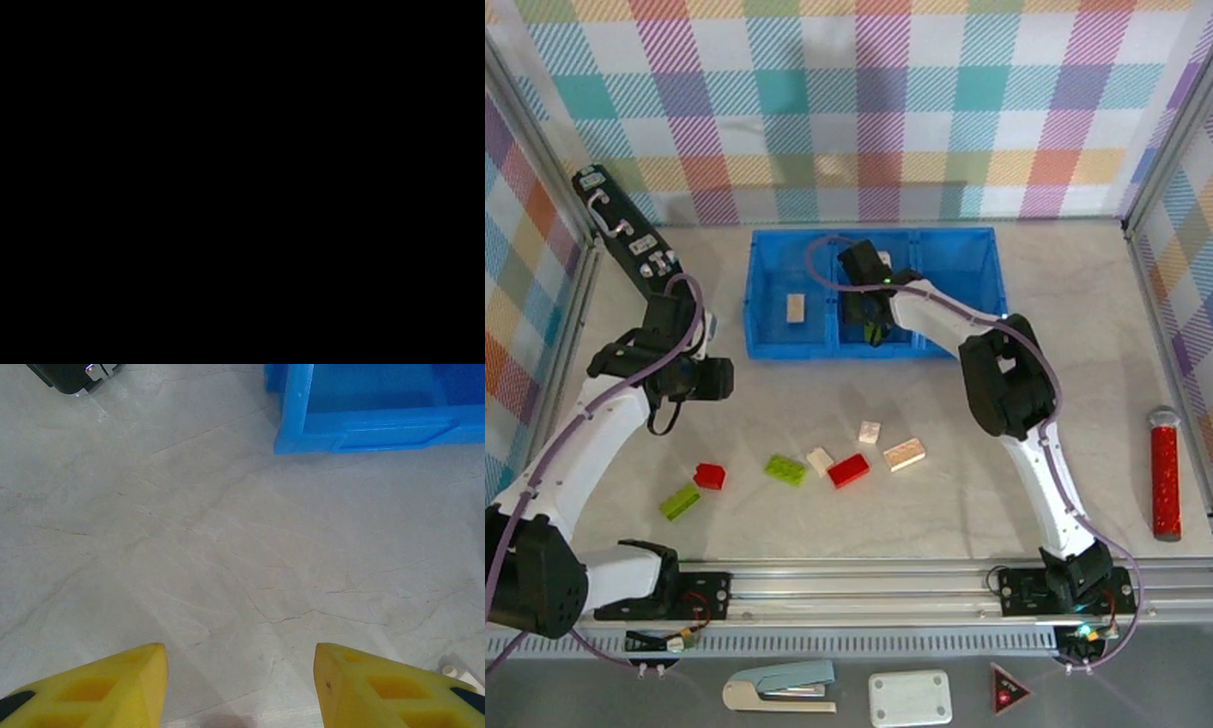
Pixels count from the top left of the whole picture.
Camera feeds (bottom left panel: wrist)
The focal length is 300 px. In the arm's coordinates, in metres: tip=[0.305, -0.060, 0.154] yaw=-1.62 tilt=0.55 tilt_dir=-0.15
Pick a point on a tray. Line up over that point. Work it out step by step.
Tray: pixel (364, 428)
Going straight down, the gripper lands at: (229, 609)
Error right in the picture: about 0.081 m
Error up in the picture: about 0.114 m
Picture right, in the arm's axes = (cos(yaw), sin(yaw)) = (cos(-1.62), sin(-1.62)) = (-0.049, -0.999)
Picture up, in the arm's axes = (-sin(yaw), cos(yaw)) = (0.999, -0.049)
Move = error right * picture right + error up * picture up = 0.081 * (-0.049, -0.999) + 0.114 * (0.999, -0.049) = (0.110, -0.087) m
Target = tip + move = (0.305, -0.060) + (0.110, -0.087) = (0.415, -0.147) m
Distance to move = sqrt(0.110^2 + (-0.087)^2) = 0.140 m
Lined up before moving (within 0.02 m)? 0.140 >= 0.02, so no
